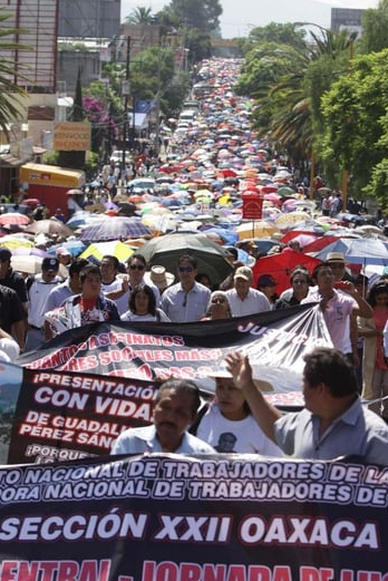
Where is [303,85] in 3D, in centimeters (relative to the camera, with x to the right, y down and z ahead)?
(527, -984, 6890)

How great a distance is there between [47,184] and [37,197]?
2.53ft

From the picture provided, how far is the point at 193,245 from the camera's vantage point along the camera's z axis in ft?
59.3

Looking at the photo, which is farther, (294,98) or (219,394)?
(294,98)

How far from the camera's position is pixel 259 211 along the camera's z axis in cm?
3314

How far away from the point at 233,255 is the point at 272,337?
31.9ft

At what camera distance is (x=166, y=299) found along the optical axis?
1281 cm

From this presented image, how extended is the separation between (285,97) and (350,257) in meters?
58.9

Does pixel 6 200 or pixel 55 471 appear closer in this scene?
pixel 55 471

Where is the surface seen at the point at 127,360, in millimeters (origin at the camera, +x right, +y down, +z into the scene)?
(-408, 432, 8850)

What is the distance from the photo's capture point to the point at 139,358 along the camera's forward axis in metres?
8.86

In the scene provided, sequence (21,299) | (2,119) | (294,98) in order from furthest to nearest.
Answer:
(294,98), (2,119), (21,299)

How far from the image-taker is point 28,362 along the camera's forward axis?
8799 millimetres

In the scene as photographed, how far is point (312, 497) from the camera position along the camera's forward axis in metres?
4.97

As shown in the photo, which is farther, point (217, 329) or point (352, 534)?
point (217, 329)

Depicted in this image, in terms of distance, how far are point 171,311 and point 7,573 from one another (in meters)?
7.72

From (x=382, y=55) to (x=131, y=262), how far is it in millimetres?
29426

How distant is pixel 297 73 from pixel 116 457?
75.9 m

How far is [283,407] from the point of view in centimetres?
775

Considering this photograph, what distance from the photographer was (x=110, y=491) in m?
5.15

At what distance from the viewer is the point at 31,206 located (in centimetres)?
4968

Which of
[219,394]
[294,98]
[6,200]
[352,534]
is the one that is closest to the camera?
[352,534]

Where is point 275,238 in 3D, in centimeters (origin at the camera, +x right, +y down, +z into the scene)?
(167, -107, 2936)
